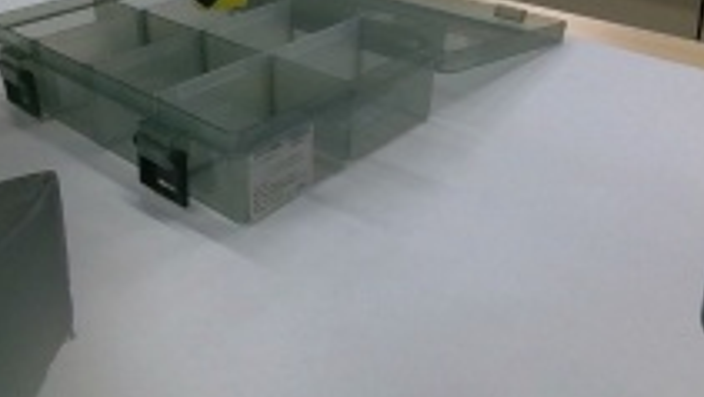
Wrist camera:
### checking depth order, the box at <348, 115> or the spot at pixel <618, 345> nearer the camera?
The spot at pixel <618, 345>

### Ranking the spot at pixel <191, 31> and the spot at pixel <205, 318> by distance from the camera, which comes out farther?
The spot at pixel <191, 31>

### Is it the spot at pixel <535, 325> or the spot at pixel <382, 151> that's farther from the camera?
The spot at pixel <382, 151>

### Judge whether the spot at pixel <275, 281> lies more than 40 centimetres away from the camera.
No

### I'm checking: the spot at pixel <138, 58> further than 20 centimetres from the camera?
Yes

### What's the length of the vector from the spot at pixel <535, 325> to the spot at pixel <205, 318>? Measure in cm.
10.6 centimetres

